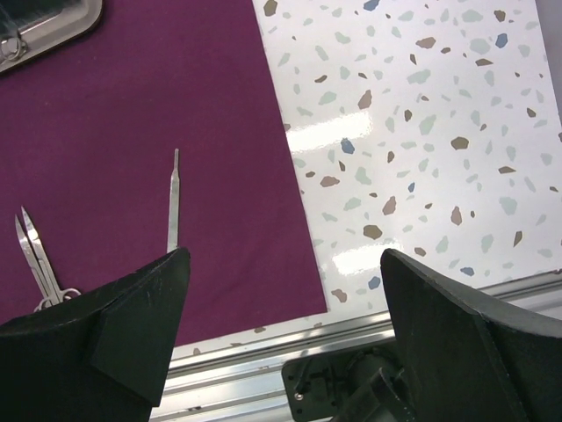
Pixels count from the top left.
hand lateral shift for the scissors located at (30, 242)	left: 29.7 cm
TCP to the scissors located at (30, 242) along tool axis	14.8 cm
